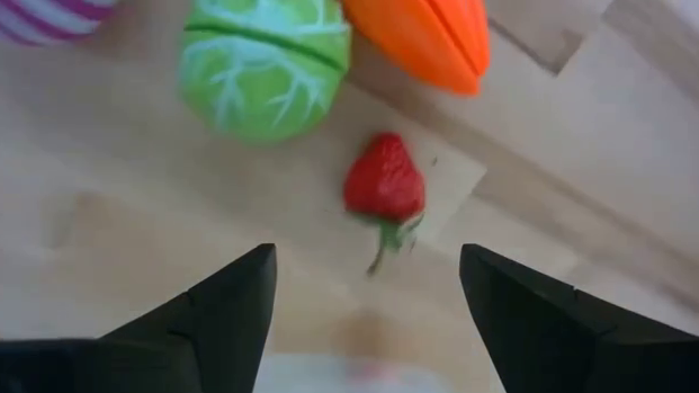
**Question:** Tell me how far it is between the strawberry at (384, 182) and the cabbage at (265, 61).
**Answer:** about 6.6 centimetres

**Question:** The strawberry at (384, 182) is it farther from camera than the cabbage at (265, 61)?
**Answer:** yes

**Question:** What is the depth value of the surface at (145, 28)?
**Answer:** about 13.0 centimetres

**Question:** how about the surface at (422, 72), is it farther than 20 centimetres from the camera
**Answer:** no

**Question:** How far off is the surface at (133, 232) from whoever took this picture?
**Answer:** about 16.4 centimetres

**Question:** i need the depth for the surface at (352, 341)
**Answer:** about 19.3 centimetres

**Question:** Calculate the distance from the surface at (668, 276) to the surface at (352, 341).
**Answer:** about 17.3 centimetres

